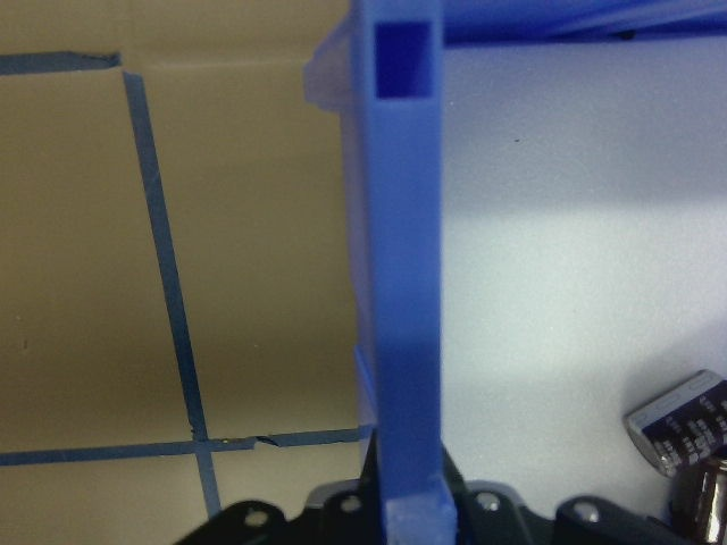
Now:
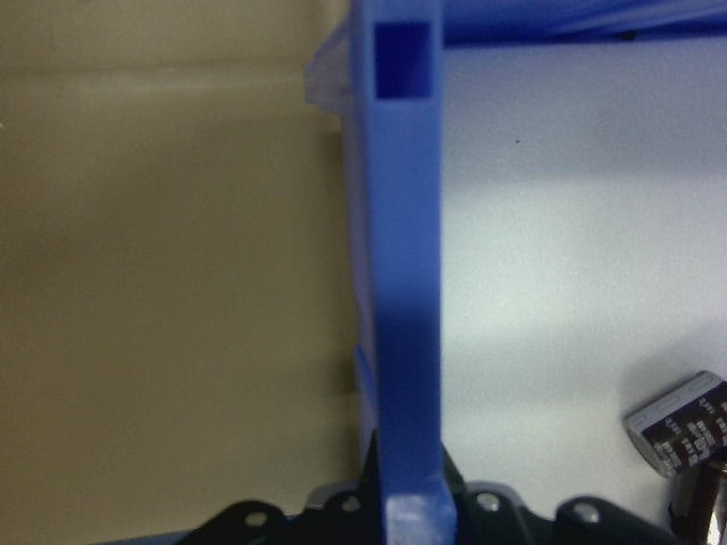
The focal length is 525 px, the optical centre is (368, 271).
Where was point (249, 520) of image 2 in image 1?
on the gripper
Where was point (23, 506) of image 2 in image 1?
out of view
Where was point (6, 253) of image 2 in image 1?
out of view
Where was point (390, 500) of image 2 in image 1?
moved
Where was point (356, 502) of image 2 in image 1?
on the gripper
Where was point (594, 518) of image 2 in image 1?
on the gripper
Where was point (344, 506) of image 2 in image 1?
on the gripper
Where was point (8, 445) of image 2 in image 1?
out of view
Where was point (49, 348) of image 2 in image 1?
out of view
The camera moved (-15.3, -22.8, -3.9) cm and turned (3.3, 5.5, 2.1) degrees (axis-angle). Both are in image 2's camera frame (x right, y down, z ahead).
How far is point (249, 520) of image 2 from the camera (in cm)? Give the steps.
In image 1: it moves with the camera, so can't triangulate
Depth by eye ≈ 10.4 cm
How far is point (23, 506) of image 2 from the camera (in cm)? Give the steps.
In image 1: out of view, so can't triangulate
Depth by eye ≈ 27.4 cm
